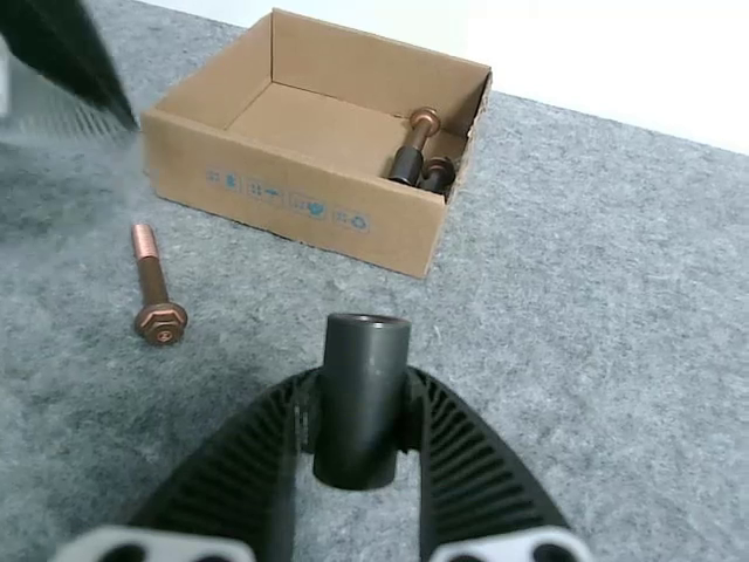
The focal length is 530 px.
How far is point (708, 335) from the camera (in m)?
0.275
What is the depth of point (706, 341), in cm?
27.2
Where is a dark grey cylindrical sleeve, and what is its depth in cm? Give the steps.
Location: (365, 340)
Endpoints: (324, 398), (400, 406)
Size in the image = √((400 - 324)² + (406 - 398)²) = 76 px
Real size ≈ 1.7 cm
Depth = focal length × real size / size in the image = 530 × 1.7 / 76 = 11.9 cm
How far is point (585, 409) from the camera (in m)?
0.232
